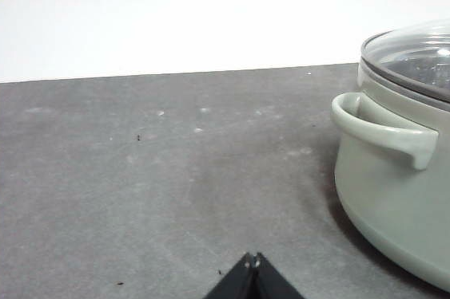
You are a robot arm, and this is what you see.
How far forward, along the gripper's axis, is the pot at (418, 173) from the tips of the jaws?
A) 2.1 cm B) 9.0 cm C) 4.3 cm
B)
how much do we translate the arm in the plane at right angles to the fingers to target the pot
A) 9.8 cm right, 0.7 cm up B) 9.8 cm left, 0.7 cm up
A)
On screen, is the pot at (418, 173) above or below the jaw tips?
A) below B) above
B)
